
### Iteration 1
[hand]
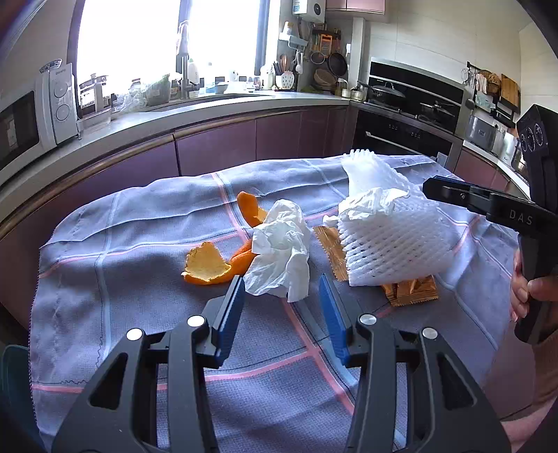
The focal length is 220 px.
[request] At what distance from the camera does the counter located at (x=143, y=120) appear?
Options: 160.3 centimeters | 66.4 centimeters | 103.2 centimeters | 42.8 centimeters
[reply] 42.8 centimeters
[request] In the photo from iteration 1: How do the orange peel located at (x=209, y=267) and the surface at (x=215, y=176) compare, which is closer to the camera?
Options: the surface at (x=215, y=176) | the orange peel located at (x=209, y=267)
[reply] the orange peel located at (x=209, y=267)
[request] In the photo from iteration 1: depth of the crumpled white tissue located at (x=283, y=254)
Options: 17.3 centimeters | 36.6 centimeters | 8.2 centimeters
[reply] 17.3 centimeters

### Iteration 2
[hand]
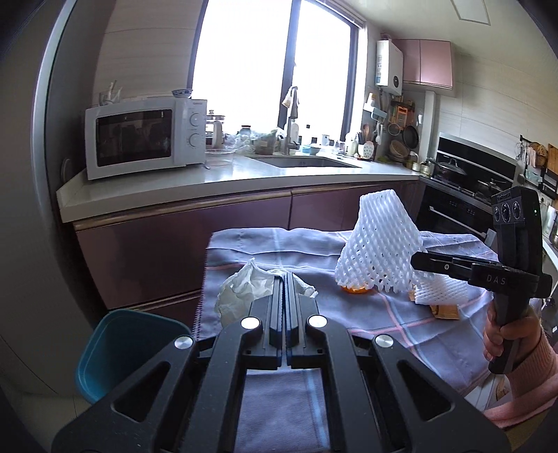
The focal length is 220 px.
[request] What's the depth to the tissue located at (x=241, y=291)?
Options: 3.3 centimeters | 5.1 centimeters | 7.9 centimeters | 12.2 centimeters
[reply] 12.2 centimeters
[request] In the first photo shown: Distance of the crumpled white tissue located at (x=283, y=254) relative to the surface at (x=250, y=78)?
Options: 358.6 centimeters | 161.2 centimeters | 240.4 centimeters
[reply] 161.2 centimeters

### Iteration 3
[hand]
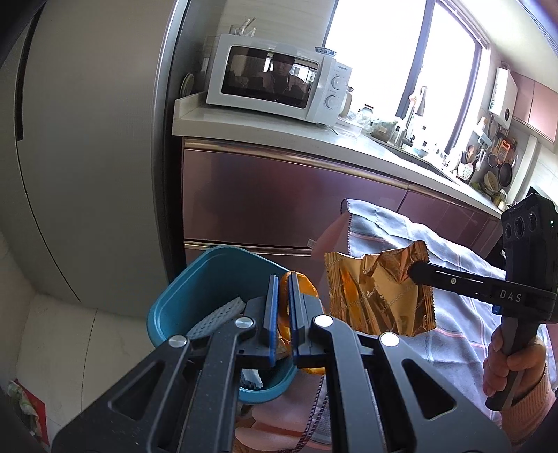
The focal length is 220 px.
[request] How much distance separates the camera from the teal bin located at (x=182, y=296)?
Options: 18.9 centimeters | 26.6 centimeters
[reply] 26.6 centimeters
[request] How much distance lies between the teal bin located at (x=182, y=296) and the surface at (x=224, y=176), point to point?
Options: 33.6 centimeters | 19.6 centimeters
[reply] 33.6 centimeters
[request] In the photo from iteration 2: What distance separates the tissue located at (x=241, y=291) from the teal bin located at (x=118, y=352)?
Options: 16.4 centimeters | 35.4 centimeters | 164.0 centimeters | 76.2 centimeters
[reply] 35.4 centimeters
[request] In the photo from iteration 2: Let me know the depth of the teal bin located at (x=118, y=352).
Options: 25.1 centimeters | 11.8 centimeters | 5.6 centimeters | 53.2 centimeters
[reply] 25.1 centimeters
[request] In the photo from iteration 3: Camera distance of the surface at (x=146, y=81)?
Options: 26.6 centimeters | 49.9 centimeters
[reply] 26.6 centimeters
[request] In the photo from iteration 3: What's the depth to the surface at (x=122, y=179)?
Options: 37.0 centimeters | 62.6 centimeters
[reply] 37.0 centimeters
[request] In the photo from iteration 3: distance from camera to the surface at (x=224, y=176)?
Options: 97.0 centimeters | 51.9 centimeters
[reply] 51.9 centimeters
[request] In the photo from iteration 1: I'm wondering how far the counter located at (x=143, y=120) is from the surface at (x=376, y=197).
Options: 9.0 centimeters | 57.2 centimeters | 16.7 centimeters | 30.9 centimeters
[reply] 57.2 centimeters
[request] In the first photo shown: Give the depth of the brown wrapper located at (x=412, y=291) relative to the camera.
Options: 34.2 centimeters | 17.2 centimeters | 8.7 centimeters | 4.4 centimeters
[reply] 17.2 centimeters
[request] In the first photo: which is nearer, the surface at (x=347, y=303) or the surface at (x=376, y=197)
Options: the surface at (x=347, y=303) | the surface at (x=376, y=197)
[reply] the surface at (x=347, y=303)
